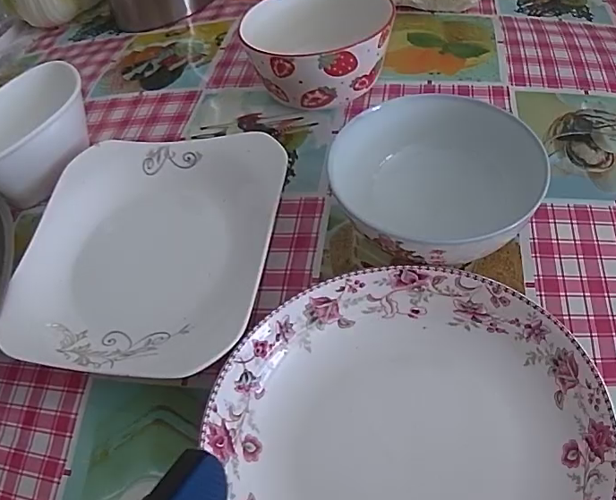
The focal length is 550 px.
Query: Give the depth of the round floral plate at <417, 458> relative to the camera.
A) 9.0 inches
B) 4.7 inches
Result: A)
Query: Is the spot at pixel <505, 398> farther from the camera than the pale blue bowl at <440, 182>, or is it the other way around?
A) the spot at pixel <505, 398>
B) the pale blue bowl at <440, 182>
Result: B)
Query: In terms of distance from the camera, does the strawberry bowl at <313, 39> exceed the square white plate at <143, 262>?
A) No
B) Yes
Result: B)
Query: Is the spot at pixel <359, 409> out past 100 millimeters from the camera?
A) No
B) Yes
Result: B)
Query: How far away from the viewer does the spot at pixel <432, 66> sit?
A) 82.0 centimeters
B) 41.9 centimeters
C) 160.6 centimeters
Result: B)
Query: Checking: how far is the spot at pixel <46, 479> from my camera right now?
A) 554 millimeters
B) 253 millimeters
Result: B)
